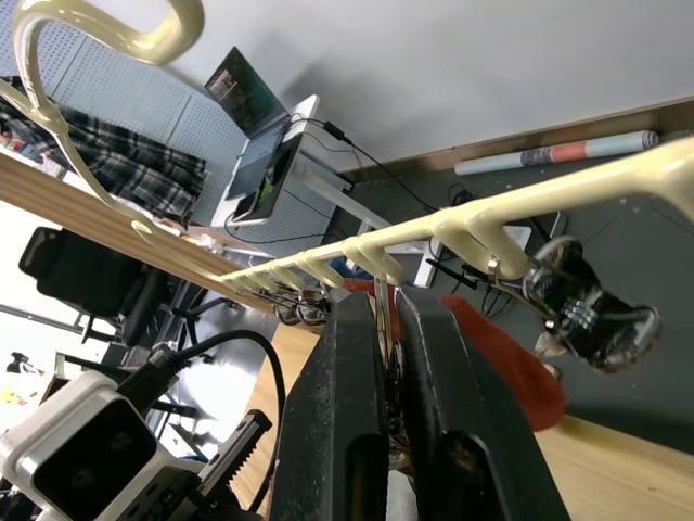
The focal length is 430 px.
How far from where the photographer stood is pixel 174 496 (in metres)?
0.181

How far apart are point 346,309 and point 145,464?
0.149 m

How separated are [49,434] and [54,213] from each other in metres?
0.318

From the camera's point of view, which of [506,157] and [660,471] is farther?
[506,157]

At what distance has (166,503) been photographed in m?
0.179

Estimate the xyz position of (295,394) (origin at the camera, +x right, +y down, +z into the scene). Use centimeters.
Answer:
(-0.8, 2.1, 6.8)

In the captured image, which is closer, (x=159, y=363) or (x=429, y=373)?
(x=429, y=373)

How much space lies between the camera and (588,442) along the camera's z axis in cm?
28.4

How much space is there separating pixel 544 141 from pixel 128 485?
1255mm

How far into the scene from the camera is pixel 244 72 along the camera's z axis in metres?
1.160

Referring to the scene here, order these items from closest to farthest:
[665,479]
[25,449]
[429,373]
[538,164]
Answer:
[429,373] → [25,449] → [665,479] → [538,164]

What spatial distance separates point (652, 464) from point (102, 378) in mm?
303

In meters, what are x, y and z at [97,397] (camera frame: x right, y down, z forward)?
(-0.100, 0.055, 0.168)

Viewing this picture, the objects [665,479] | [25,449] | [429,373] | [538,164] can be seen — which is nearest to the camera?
[429,373]

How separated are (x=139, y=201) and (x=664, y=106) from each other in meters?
1.590

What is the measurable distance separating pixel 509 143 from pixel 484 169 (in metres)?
0.111

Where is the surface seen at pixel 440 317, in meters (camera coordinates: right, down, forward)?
(0.017, 0.011, 0.078)

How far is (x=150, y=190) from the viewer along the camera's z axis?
1.532 m

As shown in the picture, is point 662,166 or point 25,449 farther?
point 25,449

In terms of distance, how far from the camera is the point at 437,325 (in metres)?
0.076

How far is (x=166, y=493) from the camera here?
18.0 cm

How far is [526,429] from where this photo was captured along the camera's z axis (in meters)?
0.063

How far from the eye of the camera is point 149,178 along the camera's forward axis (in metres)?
1.526
